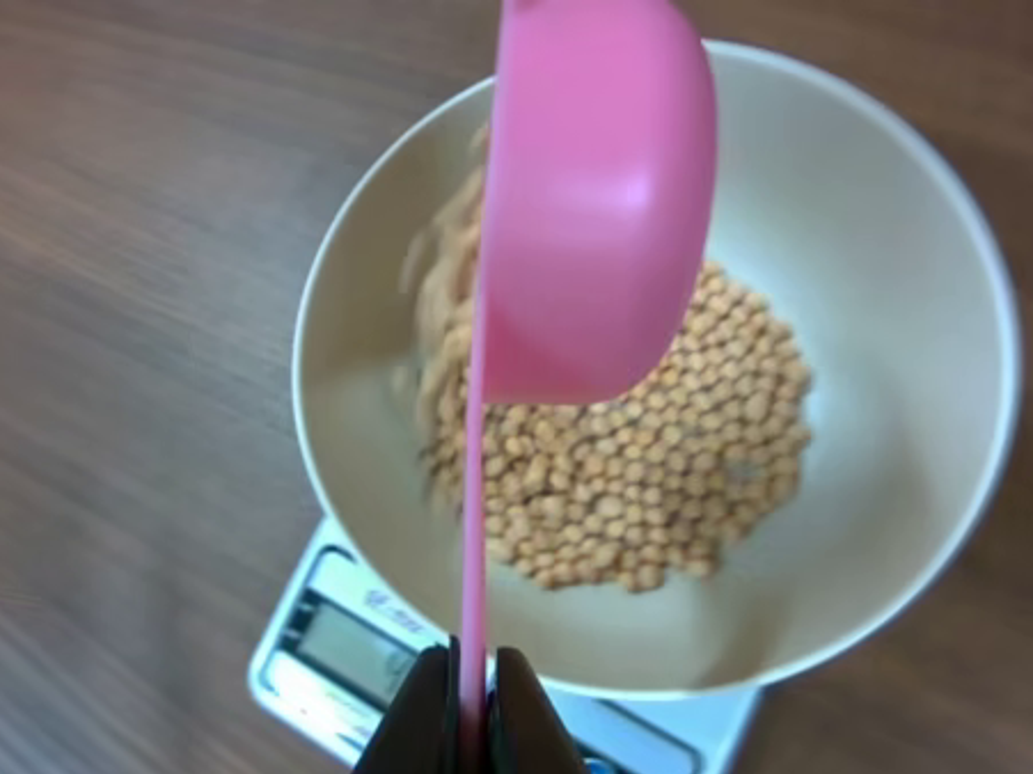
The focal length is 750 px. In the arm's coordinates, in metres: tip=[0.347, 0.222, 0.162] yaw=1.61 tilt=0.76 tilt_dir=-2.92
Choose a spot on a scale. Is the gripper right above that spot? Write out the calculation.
Scale: at (347, 640)
Spot straight below the gripper: (558, 663)
Error right in the image ~ -0.071 m
Error up in the image ~ 0.007 m
Image right, in the arm's axes = (cos(yaw), sin(yaw)) = (cos(1.61), sin(1.61)) = (-0.039, 0.999)
Image up, in the arm's axes = (-sin(yaw), cos(yaw)) = (-0.999, -0.039)
Move = error right * image right + error up * image up = -0.071 * (-0.039, 0.999) + 0.007 * (-0.999, -0.039) = (-0.004, -0.071) m
New position = tip + move = (0.347, 0.222) + (-0.004, -0.071) = (0.343, 0.151) m
Distance to move = sqrt((-0.004)**2 + (-0.071)**2) = 0.071 m
Lined up (within 0.02 m)? 0.071 >= 0.02, so no
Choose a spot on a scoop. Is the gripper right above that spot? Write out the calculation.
Scoop: at (601, 163)
Spot straight below the gripper: (558, 663)
Error right in the image ~ 0.020 m
Error up in the image ~ 0.067 m
Image right, in the arm's axes = (cos(yaw), sin(yaw)) = (cos(1.61), sin(1.61)) = (-0.039, 0.999)
Image up, in the arm's axes = (-sin(yaw), cos(yaw)) = (-0.999, -0.039)
Move = error right * image right + error up * image up = 0.020 * (-0.039, 0.999) + 0.067 * (-0.999, -0.039) = (-0.068, 0.017) m
New position = tip + move = (0.347, 0.222) + (-0.068, 0.017) = (0.279, 0.239) m
Distance to move = sqrt((-0.068)**2 + 0.017**2) = 0.070 m
Lined up (within 0.02 m)? 0.070 >= 0.02, so no
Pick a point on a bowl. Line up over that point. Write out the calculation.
Bowl: at (850, 232)
Spot straight below the gripper: (558, 663)
Error right in the image ~ 0.088 m
Error up in the image ~ 0.114 m
Image right, in the arm's axes = (cos(yaw), sin(yaw)) = (cos(1.61), sin(1.61)) = (-0.039, 0.999)
Image up, in the arm's axes = (-sin(yaw), cos(yaw)) = (-0.999, -0.039)
Move = error right * image right + error up * image up = 0.088 * (-0.039, 0.999) + 0.114 * (-0.999, -0.039) = (-0.117, 0.083) m
New position = tip + move = (0.347, 0.222) + (-0.117, 0.083) = (0.230, 0.305) m
Distance to move = sqrt((-0.117)**2 + 0.083**2) = 0.143 m
Lined up already (within 0.02 m)? 0.143 >= 0.02, so no
